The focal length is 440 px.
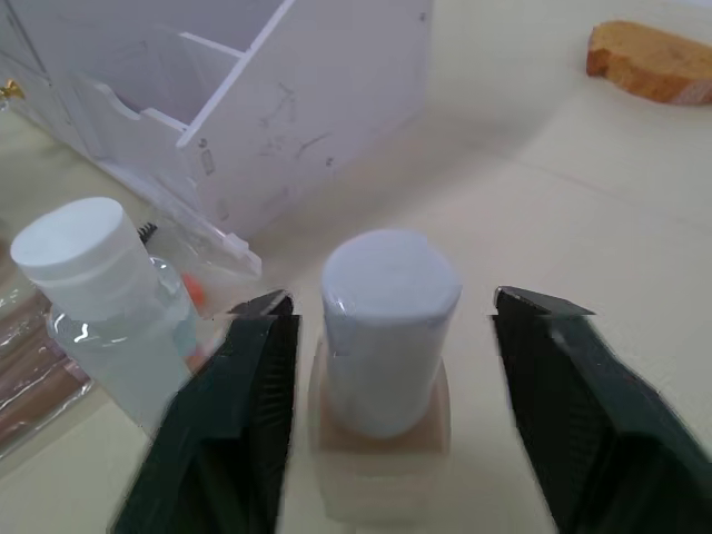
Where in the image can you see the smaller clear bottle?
[106, 306]

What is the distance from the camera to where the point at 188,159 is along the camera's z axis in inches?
7.15

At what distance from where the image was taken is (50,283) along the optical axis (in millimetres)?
83

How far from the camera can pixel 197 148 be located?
18.2cm

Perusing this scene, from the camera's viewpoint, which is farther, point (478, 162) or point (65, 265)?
point (478, 162)

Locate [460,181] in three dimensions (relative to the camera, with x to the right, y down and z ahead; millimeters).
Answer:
(60, -47, 255)

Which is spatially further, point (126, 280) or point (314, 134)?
point (314, 134)

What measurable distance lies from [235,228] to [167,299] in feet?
0.401

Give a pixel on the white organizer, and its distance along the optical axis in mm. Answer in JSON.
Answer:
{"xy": [239, 90], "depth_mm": 185}

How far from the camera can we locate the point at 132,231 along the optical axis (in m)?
0.093

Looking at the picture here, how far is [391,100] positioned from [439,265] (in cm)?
23.4

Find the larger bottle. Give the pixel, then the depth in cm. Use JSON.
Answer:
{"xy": [384, 368], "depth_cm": 7.5}

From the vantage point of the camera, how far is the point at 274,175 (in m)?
0.227

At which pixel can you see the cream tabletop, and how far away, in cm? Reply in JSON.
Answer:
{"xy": [579, 189], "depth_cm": 24.8}

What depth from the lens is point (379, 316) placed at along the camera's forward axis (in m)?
0.067

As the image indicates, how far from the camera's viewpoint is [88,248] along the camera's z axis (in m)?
0.083

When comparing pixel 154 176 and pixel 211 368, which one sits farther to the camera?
pixel 154 176

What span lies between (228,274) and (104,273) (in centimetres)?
12.2

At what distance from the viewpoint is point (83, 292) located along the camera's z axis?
8.7 cm

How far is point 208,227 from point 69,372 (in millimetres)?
84

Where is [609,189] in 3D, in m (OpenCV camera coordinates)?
(0.143, -0.041, 0.248)
